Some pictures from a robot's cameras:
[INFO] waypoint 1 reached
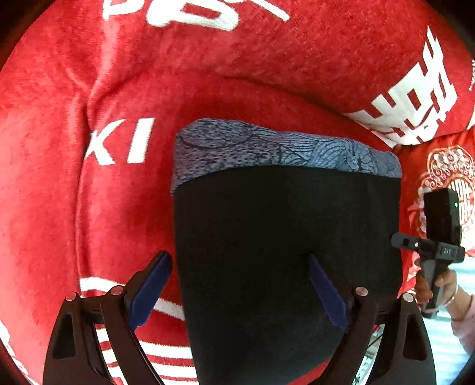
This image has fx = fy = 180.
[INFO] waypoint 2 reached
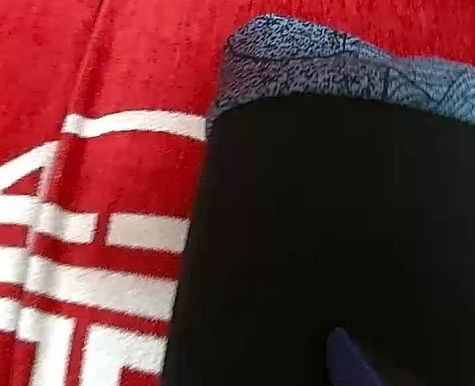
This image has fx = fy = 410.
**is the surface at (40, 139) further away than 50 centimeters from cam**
No.

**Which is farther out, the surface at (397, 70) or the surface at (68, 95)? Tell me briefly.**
The surface at (68, 95) sits farther back.

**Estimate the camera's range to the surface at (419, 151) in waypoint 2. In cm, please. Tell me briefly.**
Approximately 11.8 centimeters.

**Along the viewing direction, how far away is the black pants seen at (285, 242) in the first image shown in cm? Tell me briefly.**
Looks like 11.2 centimeters.

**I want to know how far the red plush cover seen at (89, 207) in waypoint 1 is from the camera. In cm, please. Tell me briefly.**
About 13.1 centimeters from the camera.

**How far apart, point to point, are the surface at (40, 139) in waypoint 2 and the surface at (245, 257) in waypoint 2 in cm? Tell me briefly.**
~15.0 centimeters

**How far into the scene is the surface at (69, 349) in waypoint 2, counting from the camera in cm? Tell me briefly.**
Close to 17.0 centimeters.

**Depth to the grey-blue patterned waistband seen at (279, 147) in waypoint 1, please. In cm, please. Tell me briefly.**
About 10.5 centimeters from the camera.

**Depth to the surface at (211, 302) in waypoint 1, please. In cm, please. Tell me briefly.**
Close to 9.2 centimeters.

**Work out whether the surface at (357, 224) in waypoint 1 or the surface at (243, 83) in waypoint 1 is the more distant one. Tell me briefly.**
The surface at (243, 83) in waypoint 1, it's more distant.

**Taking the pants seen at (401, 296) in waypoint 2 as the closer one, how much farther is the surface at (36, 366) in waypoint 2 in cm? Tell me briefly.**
5.8 centimeters farther.

